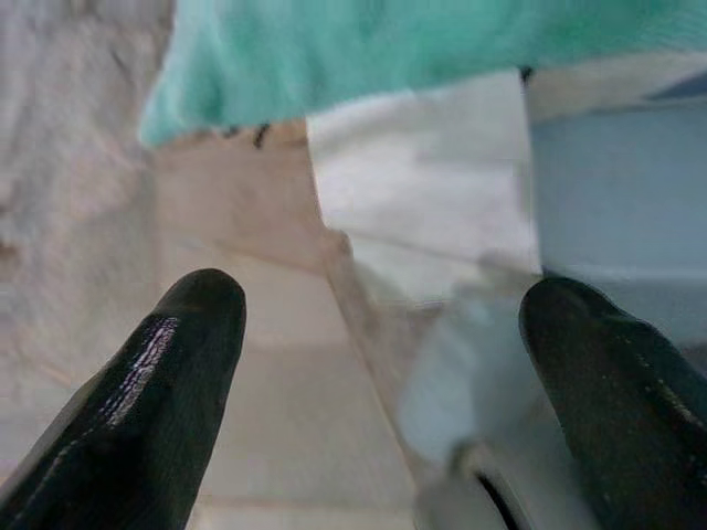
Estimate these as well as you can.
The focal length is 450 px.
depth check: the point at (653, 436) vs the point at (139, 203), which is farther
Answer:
point at (139, 203)
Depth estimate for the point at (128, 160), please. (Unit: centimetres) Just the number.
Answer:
59.3
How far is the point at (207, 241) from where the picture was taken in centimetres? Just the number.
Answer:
52.4
